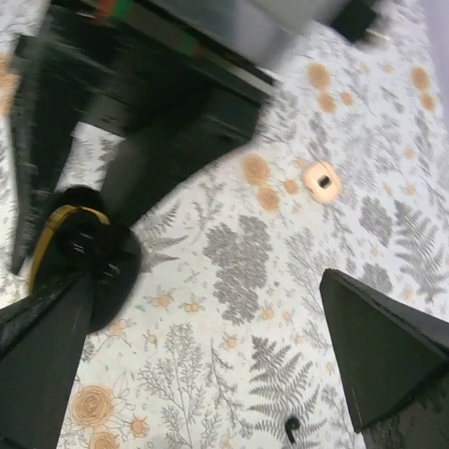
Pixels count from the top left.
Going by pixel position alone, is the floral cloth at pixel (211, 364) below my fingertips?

Yes.

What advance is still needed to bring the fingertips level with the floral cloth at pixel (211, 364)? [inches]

4 inches along the approach axis.

